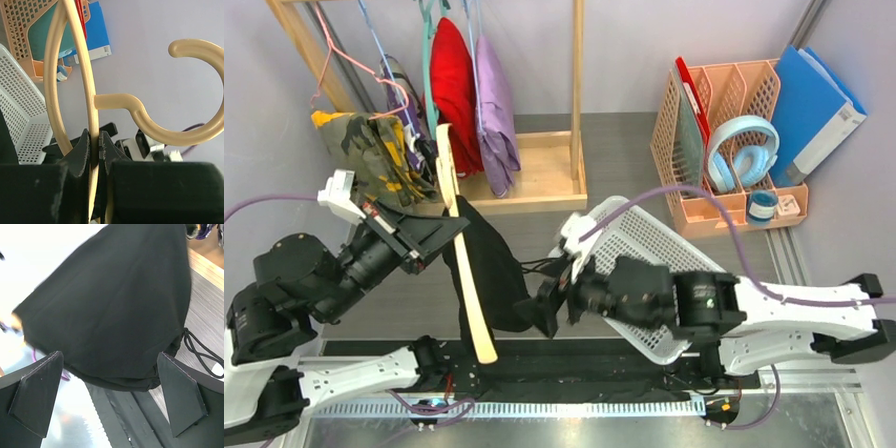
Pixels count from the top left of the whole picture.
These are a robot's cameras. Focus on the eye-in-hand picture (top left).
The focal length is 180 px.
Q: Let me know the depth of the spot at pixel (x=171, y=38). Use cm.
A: 85.8 cm
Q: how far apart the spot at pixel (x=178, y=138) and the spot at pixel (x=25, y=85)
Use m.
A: 0.597 m
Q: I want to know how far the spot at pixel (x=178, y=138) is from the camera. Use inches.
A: 5.1 in
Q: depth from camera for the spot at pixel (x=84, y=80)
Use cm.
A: 11.9 cm
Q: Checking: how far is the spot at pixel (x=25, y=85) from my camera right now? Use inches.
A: 23.9 in
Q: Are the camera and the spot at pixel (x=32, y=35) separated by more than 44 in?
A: no
